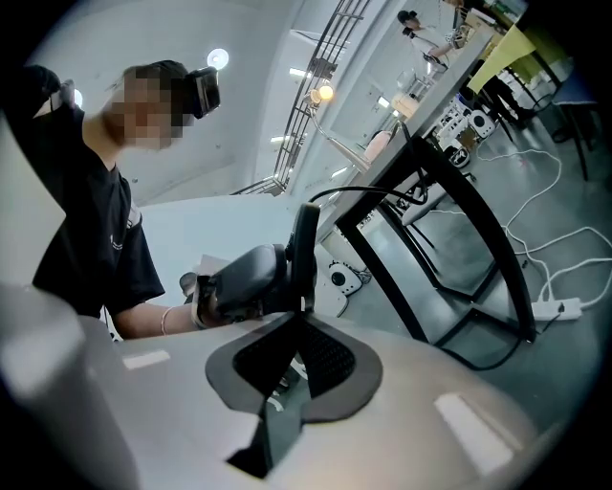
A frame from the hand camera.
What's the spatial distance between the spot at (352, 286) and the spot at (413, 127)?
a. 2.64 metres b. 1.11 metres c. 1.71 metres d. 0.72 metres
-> c
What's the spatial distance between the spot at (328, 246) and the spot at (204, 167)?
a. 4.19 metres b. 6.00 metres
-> b
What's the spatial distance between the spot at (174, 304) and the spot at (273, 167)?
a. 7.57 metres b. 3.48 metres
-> a
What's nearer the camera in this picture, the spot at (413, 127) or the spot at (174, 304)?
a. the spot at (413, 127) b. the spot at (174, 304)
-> a
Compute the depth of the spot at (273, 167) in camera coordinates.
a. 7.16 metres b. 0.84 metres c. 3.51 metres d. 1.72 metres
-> a
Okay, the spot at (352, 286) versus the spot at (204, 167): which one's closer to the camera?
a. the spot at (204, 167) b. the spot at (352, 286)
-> b
